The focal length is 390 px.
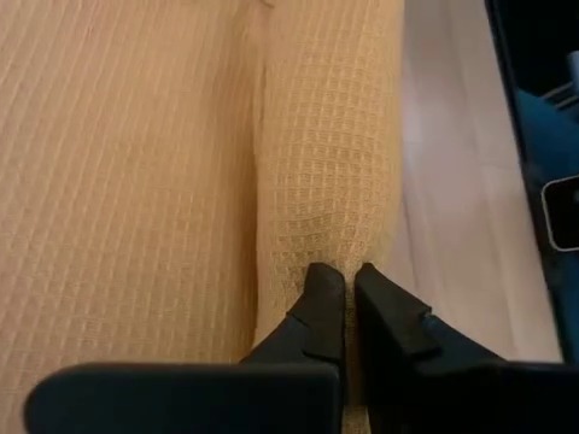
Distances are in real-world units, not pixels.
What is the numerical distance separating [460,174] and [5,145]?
0.718 ft

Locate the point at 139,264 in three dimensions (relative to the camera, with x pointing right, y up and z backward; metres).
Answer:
(-0.049, -0.016, -0.130)

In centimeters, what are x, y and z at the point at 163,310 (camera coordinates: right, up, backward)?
(-4.1, -3.1, -13.0)

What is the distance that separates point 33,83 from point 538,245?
0.289m

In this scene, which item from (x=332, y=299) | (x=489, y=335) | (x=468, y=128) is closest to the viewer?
(x=332, y=299)

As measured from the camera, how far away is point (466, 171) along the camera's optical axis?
0.772 ft

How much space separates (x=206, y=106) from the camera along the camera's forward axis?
0.514 ft

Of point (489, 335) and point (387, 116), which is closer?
point (387, 116)

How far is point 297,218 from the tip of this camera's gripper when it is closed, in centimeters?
2.4

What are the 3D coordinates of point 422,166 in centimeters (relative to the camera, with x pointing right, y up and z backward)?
(7.5, 2.8, -21.5)

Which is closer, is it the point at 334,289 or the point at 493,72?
the point at 334,289

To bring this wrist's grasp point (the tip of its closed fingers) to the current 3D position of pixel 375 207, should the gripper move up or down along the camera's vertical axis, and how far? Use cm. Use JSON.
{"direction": "up", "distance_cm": 2.3}

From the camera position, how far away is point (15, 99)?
125 millimetres

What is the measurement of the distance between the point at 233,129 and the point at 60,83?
0.060m

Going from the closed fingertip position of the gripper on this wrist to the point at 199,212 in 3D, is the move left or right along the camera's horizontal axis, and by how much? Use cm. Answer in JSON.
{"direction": "left", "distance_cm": 4.8}

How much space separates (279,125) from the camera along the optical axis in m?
0.123

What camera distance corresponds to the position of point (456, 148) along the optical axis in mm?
237

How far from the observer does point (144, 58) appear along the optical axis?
150mm

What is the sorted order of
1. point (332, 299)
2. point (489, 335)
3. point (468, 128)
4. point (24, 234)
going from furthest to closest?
point (468, 128) → point (489, 335) → point (24, 234) → point (332, 299)

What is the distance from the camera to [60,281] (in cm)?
11.8

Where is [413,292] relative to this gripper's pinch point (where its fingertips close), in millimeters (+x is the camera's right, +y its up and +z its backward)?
(45, -17, -78)

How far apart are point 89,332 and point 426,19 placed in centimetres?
26.6

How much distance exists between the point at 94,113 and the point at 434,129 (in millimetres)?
181

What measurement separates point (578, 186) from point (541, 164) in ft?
0.162

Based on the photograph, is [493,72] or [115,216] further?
[493,72]

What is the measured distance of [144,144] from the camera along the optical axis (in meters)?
0.141

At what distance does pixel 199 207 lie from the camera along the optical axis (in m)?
0.145
